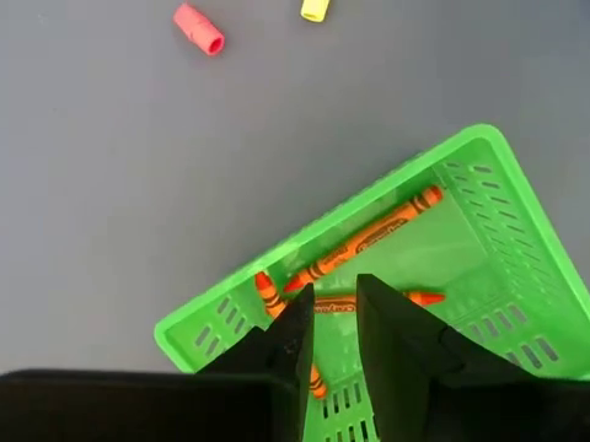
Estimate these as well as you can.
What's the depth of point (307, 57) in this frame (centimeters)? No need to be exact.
About 18 cm from the camera.

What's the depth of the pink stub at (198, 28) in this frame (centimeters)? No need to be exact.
About 17 cm from the camera.

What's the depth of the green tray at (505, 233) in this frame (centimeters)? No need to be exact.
About 17 cm from the camera.

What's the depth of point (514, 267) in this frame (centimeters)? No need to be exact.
About 18 cm from the camera.

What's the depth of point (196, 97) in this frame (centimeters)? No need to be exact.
About 19 cm from the camera.

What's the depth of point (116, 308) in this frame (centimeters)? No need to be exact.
About 23 cm from the camera.

